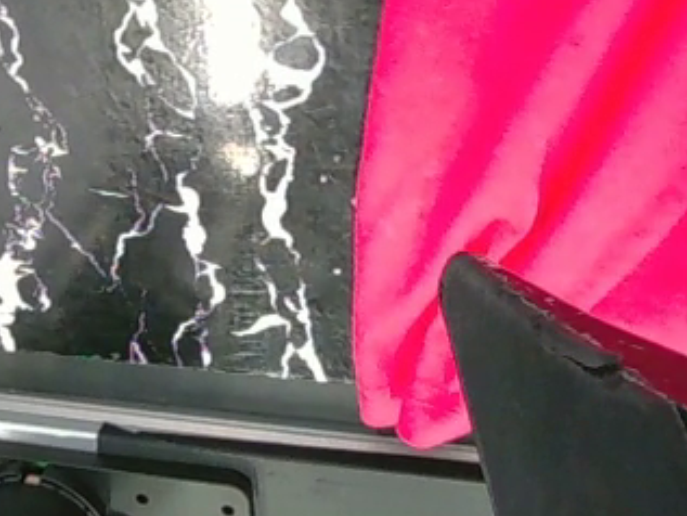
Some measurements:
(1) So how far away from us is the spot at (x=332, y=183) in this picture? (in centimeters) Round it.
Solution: 31 cm or so.
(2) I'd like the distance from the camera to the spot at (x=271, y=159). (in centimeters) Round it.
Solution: That's 31 cm.
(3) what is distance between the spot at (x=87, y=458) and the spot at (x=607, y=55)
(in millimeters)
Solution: Close to 279 mm.
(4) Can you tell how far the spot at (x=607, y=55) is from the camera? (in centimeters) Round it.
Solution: It's 25 cm away.
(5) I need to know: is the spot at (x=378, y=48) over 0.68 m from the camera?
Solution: No.
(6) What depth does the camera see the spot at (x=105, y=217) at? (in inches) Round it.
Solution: I'd say 13 in.
